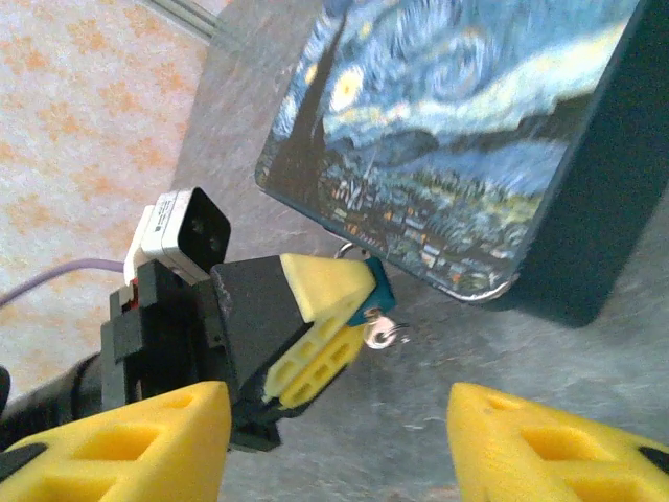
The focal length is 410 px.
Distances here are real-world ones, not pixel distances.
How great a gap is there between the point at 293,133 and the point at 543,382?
0.165 metres

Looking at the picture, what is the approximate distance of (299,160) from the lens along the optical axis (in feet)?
0.670

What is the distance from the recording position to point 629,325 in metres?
0.147

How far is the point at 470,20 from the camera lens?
14.0cm

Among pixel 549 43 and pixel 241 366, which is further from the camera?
pixel 241 366

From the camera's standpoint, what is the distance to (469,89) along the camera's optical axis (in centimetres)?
13.3

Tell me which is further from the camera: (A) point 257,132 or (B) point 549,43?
(A) point 257,132

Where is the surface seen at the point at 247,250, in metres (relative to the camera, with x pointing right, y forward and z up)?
(-0.086, 0.384, -0.003)

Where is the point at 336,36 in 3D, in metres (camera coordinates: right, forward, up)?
(-0.001, 0.208, 0.108)

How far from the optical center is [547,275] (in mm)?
118

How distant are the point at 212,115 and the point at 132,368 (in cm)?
48.0

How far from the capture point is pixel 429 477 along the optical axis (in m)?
0.190

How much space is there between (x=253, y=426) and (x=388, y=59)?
0.171 meters

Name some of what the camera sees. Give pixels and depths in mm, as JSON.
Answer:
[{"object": "tin", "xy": [460, 126], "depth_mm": 132}]

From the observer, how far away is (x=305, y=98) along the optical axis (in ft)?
0.705

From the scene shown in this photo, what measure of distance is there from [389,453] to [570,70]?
0.616 feet

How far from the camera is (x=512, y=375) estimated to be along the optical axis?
0.570ft
